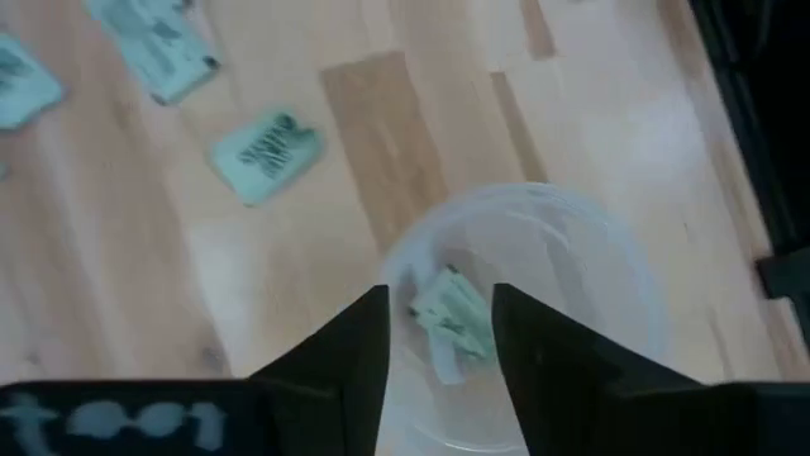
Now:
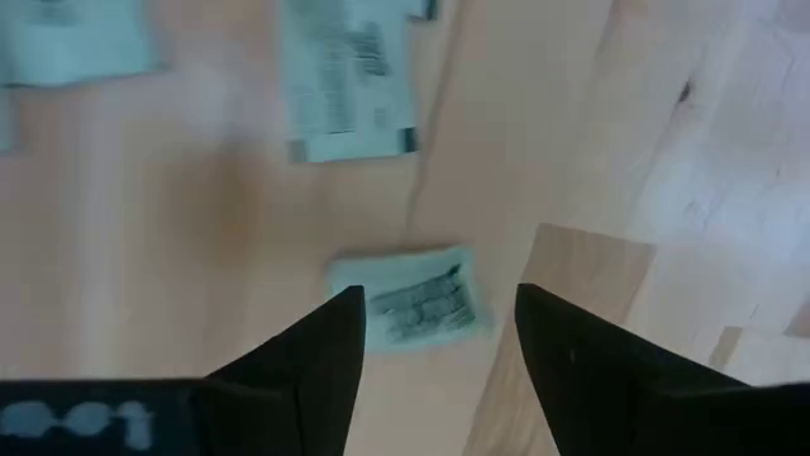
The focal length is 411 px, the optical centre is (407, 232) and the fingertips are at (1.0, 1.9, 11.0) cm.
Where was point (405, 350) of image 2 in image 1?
[281, 185]
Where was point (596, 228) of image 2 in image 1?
[354, 54]
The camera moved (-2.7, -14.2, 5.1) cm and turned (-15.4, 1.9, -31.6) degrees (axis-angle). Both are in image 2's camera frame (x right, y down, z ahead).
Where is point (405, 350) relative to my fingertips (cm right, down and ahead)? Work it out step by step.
Same point in image 1: (281, 185)
Lens distortion: small
Without the rotation = (281, 185) rotated by (15.4, -1.9, 31.6) degrees = (334, 0)
Parallax in y = 0 - 350 = -350 px
Pixels from centre = 0 - 232 = -232 px
Depth = (focal length · move down - pixels from centre · move ahead) / parallax = (411 · (-14.2) - (-232) · 5.1) / (-350) = (-5836.2 - (-1183.2)) / (-350) = -4653 / (-350) = 13.3 cm
Right of the camera = (x - centre x) · depth / focal length = (405 - 407) · 13.3 / 411 = -0.1 cm
Down from the camera = (y - centre y) · depth / focal length = (350 - 232) · 13.3 / 411 = 3.8 cm
Offset = (right, down, depth) - fingertips = (-0.1, 3.8, 13.3) - (1.0, 1.9, 11.0) = (-1.1, 1.9, 2.3) cm
If I closed now, would that point be between the fingertips? no
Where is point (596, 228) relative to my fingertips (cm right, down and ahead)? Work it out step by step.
Same point in image 1: (354, 54)
Lens distortion: small
Without the rotation = (354, 54) rotated by (15.4, -1.9, 31.6) degrees = (483, -99)
Parallax in y = -99 - 228 = -327 px
Pixels from centre = -99 - 232 = -331 px
Depth = (focal length · move down - pixels from centre · move ahead) / parallax = (411 · (-14.2) - (-331) · 5.1) / (-327) = (-5836.2 - (-1688.1)) / (-327) = -4148.1 / (-327) = 12.7 cm
Right of the camera = (x - centre x) · depth / focal length = (596 - 407) · 12.7 / 411 = 5.8 cm
Down from the camera = (y - centre y) · depth / focal length = (228 - 232) · 12.7 / 411 = -0.1 cm
Offset = (right, down, depth) - fingertips = (5.8, -0.1, 12.7) - (1.0, 1.9, 11.0) = (4.8, -2.0, 1.7) cm
If I closed now, would that point be between the fingertips? no
